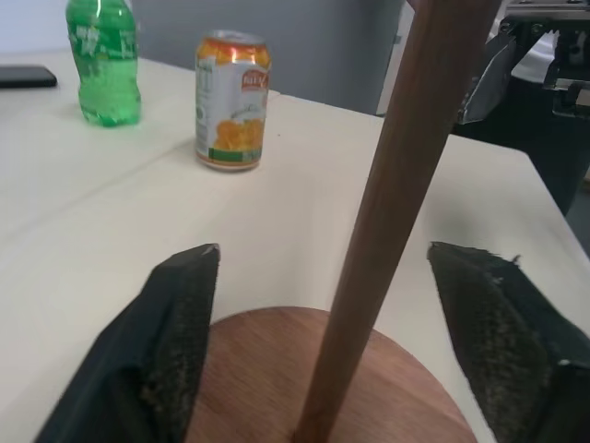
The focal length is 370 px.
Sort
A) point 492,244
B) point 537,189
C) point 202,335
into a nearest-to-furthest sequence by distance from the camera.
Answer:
1. point 202,335
2. point 492,244
3. point 537,189

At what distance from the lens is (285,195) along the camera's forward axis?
325mm

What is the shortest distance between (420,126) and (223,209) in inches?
9.43

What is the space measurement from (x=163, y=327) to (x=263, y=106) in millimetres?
283

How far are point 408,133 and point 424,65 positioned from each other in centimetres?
1.2

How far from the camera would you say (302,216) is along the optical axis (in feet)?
0.98

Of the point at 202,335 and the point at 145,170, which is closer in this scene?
the point at 202,335

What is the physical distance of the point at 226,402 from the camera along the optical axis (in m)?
0.14

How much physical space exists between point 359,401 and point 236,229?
0.502 feet

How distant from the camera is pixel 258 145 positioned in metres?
0.34

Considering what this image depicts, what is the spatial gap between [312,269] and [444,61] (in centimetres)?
19.1

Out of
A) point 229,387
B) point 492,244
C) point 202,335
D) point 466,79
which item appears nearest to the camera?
point 466,79

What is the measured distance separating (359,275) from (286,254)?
0.17 m

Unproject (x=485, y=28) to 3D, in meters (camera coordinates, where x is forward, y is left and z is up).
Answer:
(0.057, -0.030, 0.031)

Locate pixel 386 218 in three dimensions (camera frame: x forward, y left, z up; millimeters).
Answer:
(75, -19, 1)

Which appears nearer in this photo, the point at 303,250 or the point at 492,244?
the point at 303,250

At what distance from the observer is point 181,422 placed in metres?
0.07

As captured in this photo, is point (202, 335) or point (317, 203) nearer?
point (202, 335)

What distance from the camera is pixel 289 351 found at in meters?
0.17

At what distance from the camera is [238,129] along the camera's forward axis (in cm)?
31.4

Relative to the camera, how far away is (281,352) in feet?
0.56

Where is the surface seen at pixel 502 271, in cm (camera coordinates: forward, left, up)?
(7.5, -4.3, -1.0)

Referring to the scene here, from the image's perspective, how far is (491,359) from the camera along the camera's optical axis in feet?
0.24
